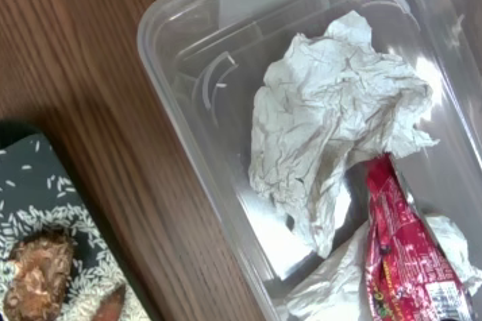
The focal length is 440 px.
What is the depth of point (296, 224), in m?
0.289
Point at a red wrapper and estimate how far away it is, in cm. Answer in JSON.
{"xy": [417, 296], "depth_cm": 27.3}
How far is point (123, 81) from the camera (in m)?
0.291
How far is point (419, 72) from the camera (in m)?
0.297
